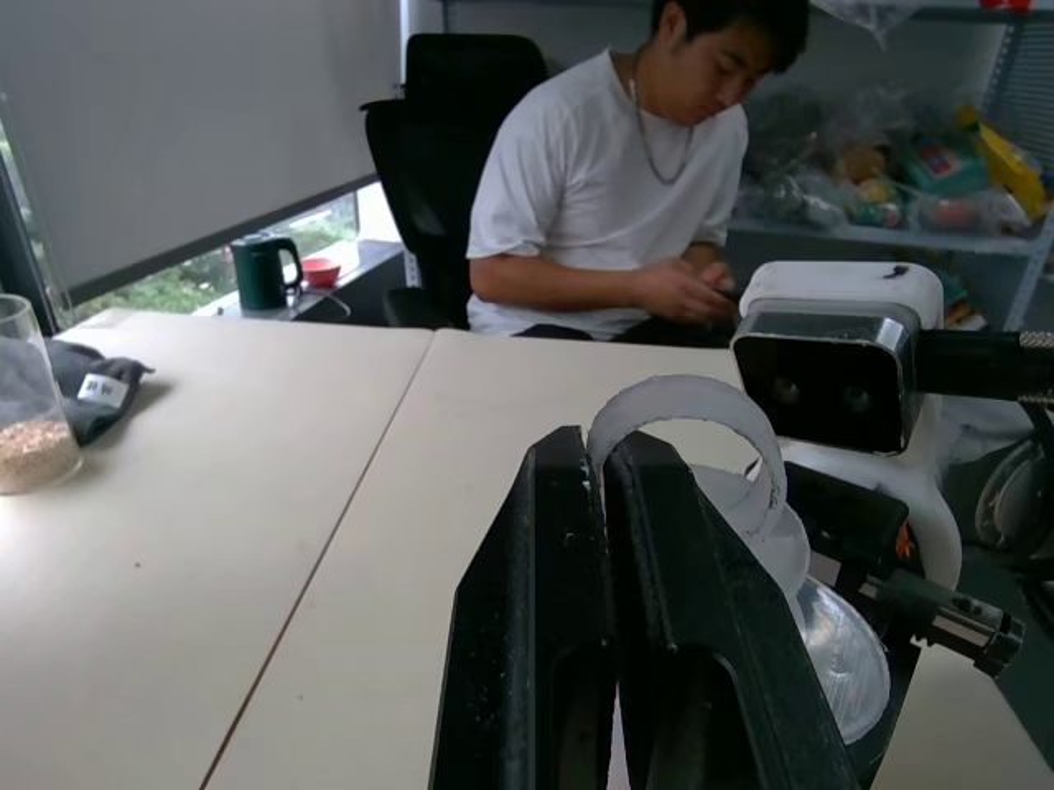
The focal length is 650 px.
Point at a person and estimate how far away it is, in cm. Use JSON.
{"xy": [608, 181], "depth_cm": 97.1}
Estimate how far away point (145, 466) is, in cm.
46.3
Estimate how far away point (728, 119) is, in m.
0.991
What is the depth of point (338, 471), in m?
0.470
